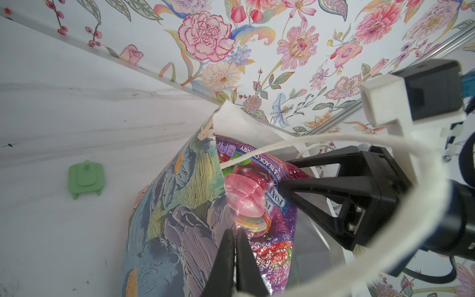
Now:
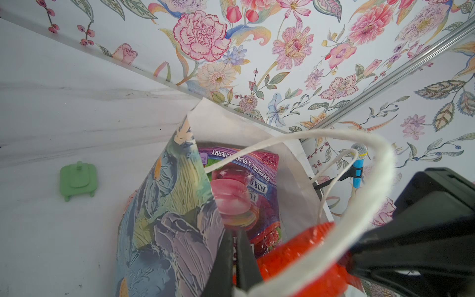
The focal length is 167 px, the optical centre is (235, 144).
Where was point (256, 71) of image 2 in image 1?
[260, 71]
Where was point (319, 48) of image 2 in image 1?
[324, 48]
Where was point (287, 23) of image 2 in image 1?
[292, 23]
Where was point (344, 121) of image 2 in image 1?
[349, 122]
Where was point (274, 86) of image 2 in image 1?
[279, 86]
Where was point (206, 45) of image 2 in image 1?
[210, 46]
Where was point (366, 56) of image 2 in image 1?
[372, 55]
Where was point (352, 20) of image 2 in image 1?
[358, 19]
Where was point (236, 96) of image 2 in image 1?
[240, 96]
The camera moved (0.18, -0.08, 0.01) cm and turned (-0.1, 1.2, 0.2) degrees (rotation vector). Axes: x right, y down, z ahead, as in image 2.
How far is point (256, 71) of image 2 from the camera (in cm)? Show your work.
Same point in image 1: (260, 71)
Lens distortion: small
Without the rotation = (260, 71) rotated by (0.1, -1.2, -0.2) degrees = (256, 71)
Parallax in x = 256 − 256 = 0 px, too small to triangulate
Estimated depth ≈ 61.2 cm
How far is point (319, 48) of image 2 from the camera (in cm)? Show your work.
Same point in image 1: (324, 48)
Lens distortion: small, but non-square pixels can throw off triangulation
Estimated depth ≈ 59.0 cm
